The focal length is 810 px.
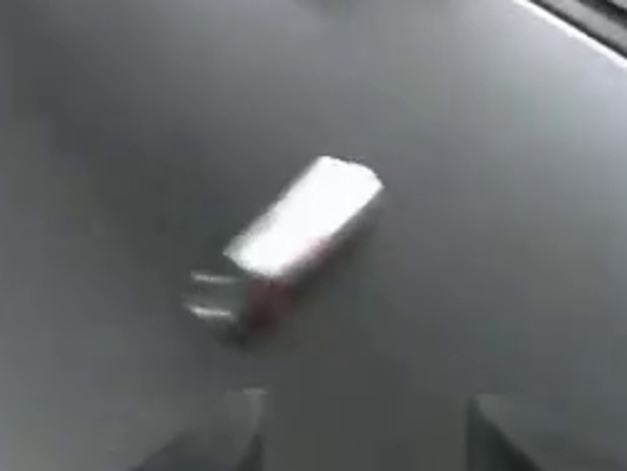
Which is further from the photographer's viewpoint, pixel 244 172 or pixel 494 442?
pixel 244 172

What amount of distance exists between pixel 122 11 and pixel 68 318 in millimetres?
122

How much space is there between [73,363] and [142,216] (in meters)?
0.05

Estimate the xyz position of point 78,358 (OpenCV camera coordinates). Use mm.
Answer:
(-63, 33, 212)

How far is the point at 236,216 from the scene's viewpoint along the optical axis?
236 mm

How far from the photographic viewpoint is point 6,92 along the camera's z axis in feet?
0.89

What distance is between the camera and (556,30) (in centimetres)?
26.7

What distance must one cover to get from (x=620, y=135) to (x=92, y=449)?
17.5 centimetres

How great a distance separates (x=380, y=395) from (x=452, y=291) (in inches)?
1.45

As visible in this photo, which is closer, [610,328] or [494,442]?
[494,442]

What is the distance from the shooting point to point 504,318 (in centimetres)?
21.2

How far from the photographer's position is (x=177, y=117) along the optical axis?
25.9 cm

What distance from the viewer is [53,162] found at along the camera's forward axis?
253 millimetres

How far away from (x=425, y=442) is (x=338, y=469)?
22mm

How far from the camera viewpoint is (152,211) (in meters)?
0.24

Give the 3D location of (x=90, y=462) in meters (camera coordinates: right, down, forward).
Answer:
(-0.056, 0.057, 0.195)

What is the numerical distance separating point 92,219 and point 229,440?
164 millimetres

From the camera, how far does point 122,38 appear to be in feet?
0.92

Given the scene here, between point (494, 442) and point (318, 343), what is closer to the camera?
point (494, 442)

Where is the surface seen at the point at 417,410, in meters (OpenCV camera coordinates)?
(0.026, 0.044, 0.198)

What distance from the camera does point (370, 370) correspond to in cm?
20.4
